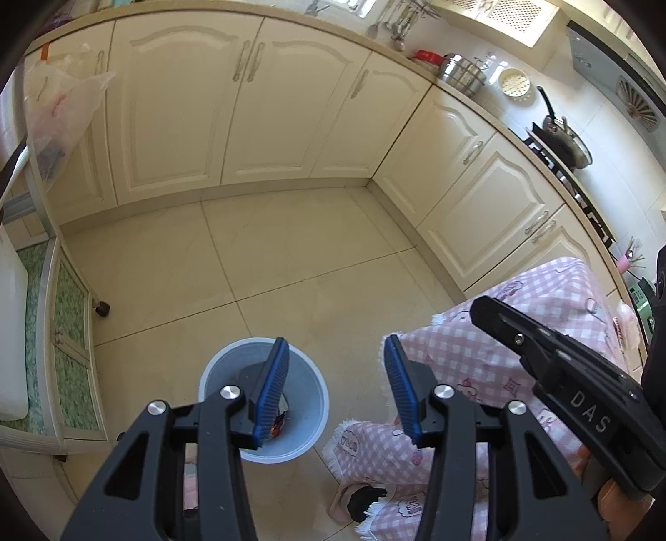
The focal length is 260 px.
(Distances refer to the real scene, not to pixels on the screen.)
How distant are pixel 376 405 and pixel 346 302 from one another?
387 mm

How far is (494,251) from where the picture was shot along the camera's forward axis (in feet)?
3.152

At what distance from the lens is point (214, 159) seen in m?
0.801

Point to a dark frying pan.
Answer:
(566, 140)

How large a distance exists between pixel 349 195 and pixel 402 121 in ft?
1.660

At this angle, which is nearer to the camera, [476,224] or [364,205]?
[476,224]

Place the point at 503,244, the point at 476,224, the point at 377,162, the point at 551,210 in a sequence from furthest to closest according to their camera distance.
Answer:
the point at 377,162
the point at 476,224
the point at 503,244
the point at 551,210

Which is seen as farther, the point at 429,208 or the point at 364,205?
the point at 364,205

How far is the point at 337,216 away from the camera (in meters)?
1.216

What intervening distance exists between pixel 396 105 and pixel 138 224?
121.1 centimetres

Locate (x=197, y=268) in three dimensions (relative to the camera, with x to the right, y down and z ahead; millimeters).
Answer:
(-455, -10, 779)

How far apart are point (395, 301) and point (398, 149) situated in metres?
0.800

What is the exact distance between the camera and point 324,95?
0.795 meters

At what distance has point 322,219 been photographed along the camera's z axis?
1156mm

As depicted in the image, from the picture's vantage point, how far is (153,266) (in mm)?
707

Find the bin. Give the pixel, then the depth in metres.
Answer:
(310, 396), 0.499 metres

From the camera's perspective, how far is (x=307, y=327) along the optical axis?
0.824 meters

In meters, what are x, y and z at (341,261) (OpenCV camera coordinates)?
(0.033, -0.036, 1.055)

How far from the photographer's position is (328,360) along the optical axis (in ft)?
2.569
